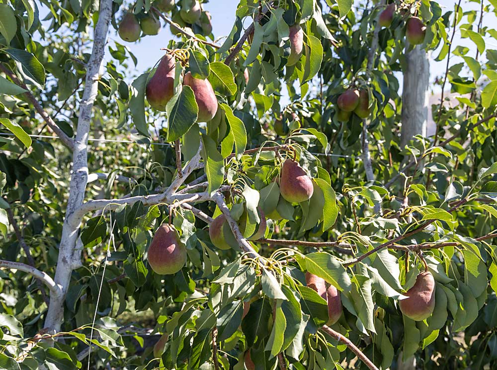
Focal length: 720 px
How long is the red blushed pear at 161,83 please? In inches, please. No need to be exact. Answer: 4
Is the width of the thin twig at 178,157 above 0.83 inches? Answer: No.
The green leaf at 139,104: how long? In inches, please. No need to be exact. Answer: 4
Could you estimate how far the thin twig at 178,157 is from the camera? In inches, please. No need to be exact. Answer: 54
